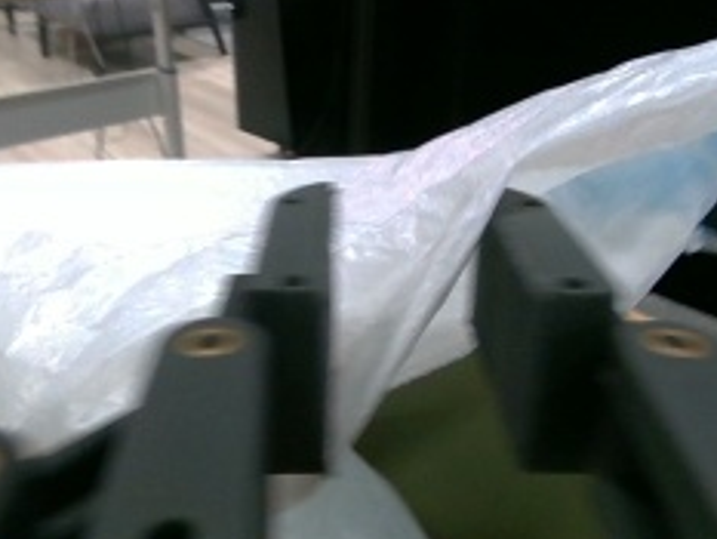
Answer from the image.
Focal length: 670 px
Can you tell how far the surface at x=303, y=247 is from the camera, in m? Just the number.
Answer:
0.09
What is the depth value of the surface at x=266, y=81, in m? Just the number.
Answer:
2.03
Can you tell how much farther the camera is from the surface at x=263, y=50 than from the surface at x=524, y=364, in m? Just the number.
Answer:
1.90
